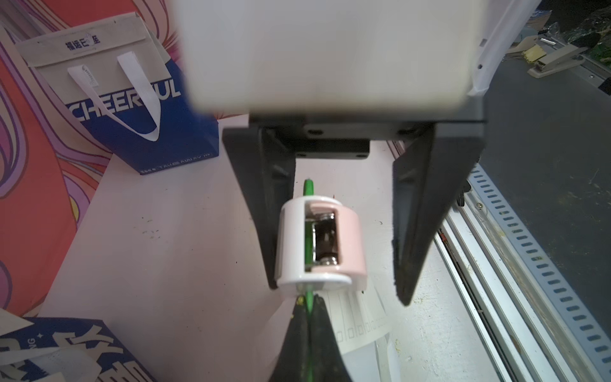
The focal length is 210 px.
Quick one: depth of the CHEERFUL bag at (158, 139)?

0.452 meters

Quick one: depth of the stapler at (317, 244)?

0.101 meters

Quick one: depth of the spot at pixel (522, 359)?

0.280 meters

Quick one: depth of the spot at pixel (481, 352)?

0.287 meters

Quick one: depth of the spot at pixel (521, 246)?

0.349 meters

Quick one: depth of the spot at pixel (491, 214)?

0.382 meters

